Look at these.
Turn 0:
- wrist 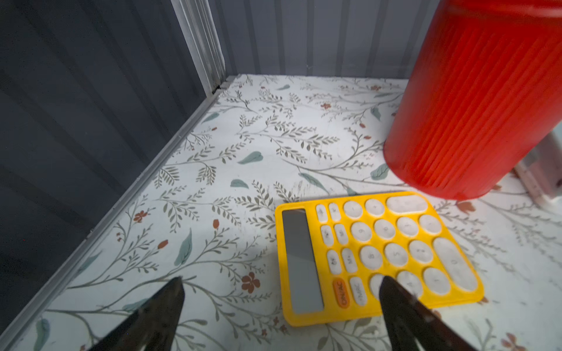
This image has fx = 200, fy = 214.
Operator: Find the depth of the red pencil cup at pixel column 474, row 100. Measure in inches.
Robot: The red pencil cup at pixel column 474, row 100 appears at a camera distance of 5.1 in.
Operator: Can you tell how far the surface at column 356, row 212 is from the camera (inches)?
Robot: Seen from the camera, the surface at column 356, row 212 lies at a depth of 6.7 in.
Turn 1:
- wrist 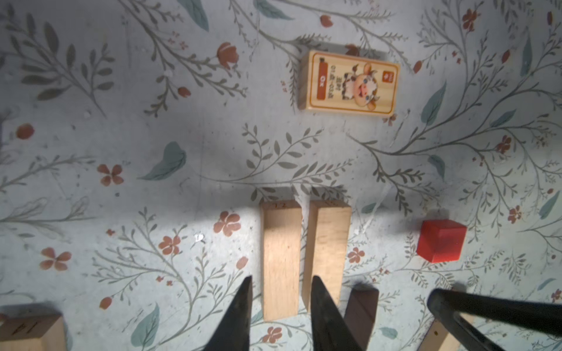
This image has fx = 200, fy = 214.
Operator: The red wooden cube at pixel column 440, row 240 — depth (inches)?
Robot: By my estimate, the red wooden cube at pixel column 440, row 240 is 6.2 in from the camera.
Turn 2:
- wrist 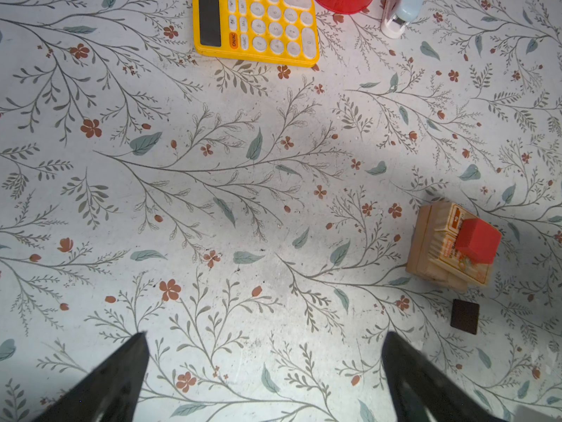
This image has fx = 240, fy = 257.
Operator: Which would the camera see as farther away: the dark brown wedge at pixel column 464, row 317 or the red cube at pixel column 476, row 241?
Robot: Out of the dark brown wedge at pixel column 464, row 317 and the red cube at pixel column 476, row 241, the one further from the camera is the dark brown wedge.
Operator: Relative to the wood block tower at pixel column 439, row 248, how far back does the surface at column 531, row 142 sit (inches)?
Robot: Compared with the wood block tower at pixel column 439, row 248, the surface at column 531, row 142 is farther from the lens by 4.1 in.
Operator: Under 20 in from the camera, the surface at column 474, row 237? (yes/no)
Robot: Yes
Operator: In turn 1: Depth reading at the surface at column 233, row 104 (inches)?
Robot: The surface at column 233, row 104 is at a depth of 4.5 in.
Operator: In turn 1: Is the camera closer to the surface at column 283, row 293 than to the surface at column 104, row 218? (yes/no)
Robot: No
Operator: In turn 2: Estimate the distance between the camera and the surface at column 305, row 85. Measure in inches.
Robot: In camera coordinates, the surface at column 305, row 85 has a depth of 10.9 in.
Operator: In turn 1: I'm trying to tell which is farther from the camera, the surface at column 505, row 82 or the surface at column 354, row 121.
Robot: Between the surface at column 505, row 82 and the surface at column 354, row 121, the object deeper in the scene is the surface at column 505, row 82.
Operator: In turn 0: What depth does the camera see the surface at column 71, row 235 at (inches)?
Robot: The depth of the surface at column 71, row 235 is 9.4 in.
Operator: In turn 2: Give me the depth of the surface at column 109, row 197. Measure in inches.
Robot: In camera coordinates, the surface at column 109, row 197 has a depth of 8.4 in.
